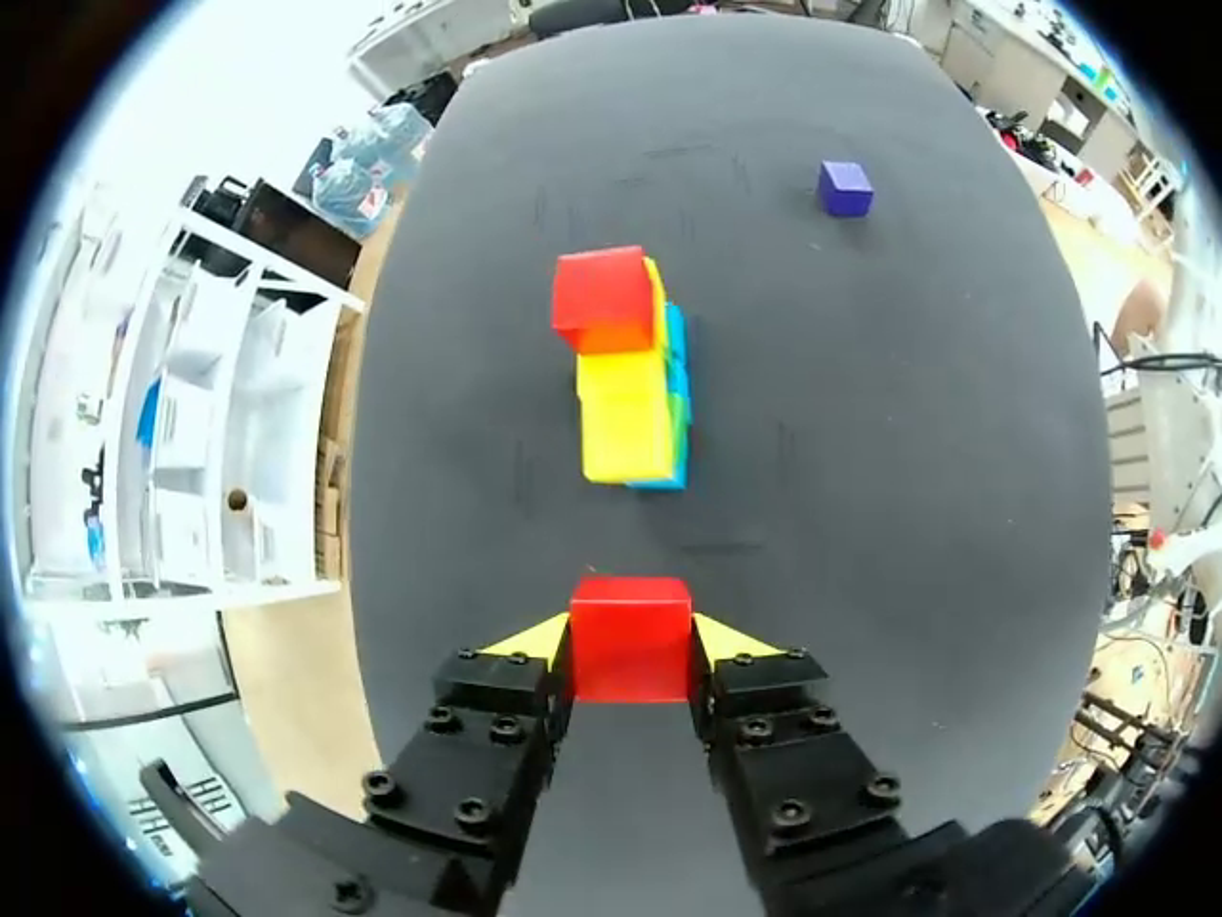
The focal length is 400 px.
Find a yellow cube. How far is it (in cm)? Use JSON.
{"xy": [625, 428], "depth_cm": 15.0}
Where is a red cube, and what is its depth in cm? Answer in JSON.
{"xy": [600, 287], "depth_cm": 12.5}
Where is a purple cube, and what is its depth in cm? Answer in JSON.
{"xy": [846, 191], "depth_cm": 19.3}
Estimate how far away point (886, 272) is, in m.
0.211
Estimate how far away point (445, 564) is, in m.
0.264
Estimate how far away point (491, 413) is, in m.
0.266
